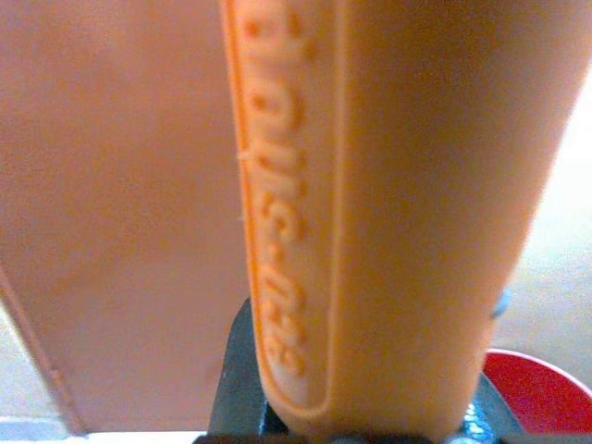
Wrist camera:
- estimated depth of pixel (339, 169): 50mm
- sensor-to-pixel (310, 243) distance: 55mm
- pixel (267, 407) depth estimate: 69mm
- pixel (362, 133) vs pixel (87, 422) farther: Pixel (87, 422)
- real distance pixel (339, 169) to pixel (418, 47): 17mm
